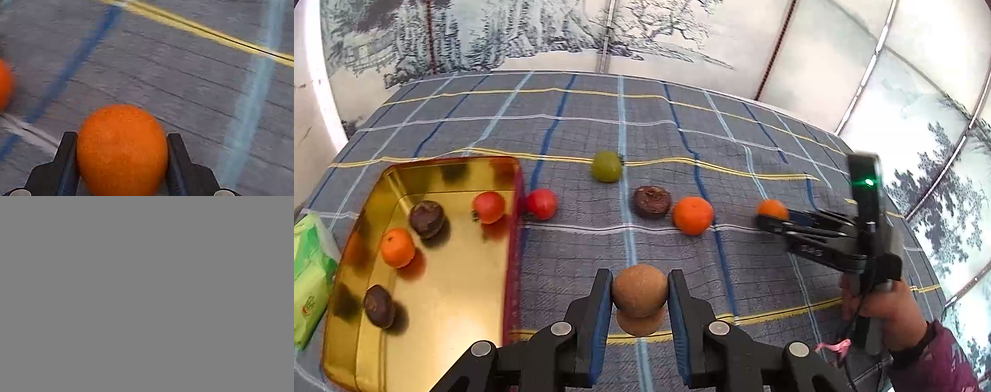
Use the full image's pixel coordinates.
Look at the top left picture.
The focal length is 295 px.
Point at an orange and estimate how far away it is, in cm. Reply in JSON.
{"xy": [122, 154], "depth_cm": 9.7}
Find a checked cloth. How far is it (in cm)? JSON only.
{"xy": [263, 27], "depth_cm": 18.2}
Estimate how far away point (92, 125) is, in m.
0.108
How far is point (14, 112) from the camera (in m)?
0.159
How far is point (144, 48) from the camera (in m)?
0.183
